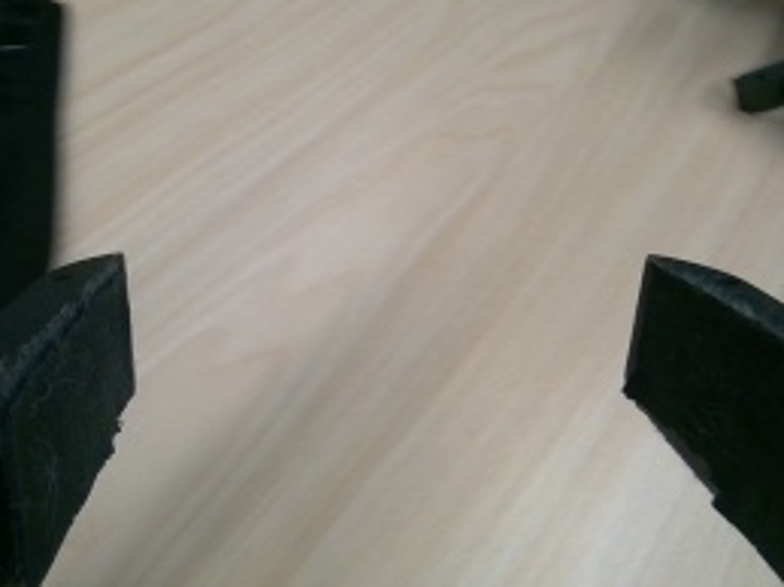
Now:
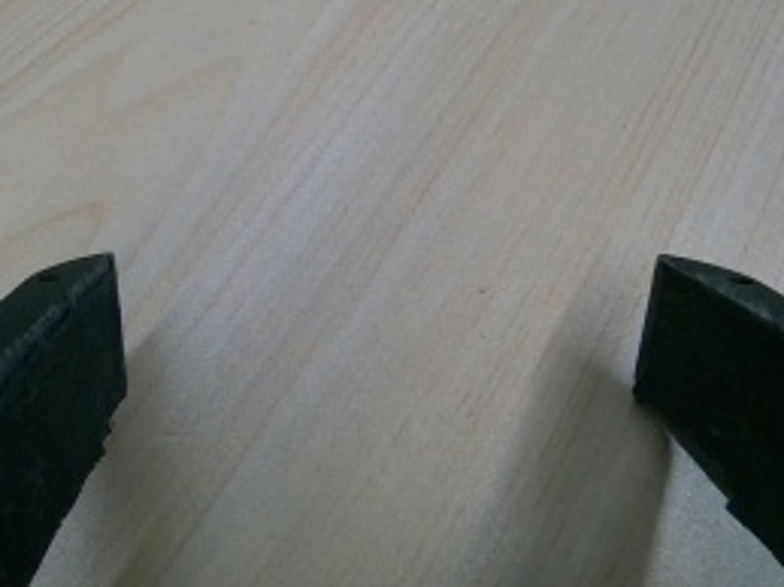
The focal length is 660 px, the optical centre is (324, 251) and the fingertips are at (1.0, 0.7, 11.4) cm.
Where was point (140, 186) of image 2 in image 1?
[307, 341]
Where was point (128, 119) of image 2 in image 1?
[299, 300]
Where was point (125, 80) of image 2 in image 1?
[297, 274]
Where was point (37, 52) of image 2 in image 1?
[249, 247]
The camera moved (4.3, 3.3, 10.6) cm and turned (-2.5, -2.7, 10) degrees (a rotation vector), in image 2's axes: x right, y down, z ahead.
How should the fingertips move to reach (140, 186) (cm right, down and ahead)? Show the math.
In image 1: (307, 341)
Lens distortion: small
Corrected for the turn = (307, 341) rotated by (2.5, 2.7, -10) degrees = (351, 311)
Parallax in x = 351 - 140 = 211 px
Pixels from centre = 351 - 324 = 27 px
Depth = (focal length * move right - pixels from centre * move ahead) / parallax = (660 * 4.3 - 27 * 10.6) / 211 = (2838 - 286.2) / 211 = 2551.8 / 211 = 12.1 cm
Right of the camera = (x - centre x) * depth / focal length = (140 - 324) * 12.1 / 660 = -3.4 cm
Down from the camera = (y - centre y) * depth / focal length = (186 - 251) * 12.1 / 660 = -1.2 cm
From the fingertips = (right, down, depth) - fingertips = (-3.4, -1.2, 12.1) - (1.0, 0.7, 11.4) = (-4.4, -1.9, 0.7) cm
Would the fingertips close on that exact spot? maybe
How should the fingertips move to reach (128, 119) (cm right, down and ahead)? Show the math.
In image 1: (299, 300)
Lens distortion: small
Corrected for the turn = (299, 300) rotated by (2.5, 2.7, -10) degrees = (336, 272)
Parallax in x = 336 - 128 = 208 px
Pixels from centre = 336 - 324 = 12 px
Depth = (focal length * move right - pixels from centre * move ahead) / parallax = (660 * 4.3 - 12 * 10.6) / 208 = (2838 - 127.2) / 208 = 2710.8 / 208 = 13.0 cm
Right of the camera = (x - centre x) * depth / focal length = (128 - 324) * 13.0 / 660 = -3.9 cm
Down from the camera = (y - centre y) * depth / focal length = (119 - 251) * 13.0 / 660 = -2.6 cm
From the fingertips = (right, down, depth) - fingertips = (-3.9, -2.6, 13.0) - (1.0, 0.7, 11.4) = (-4.9, -3.3, 1.6) cm
Would the fingertips close on that exact spot? no
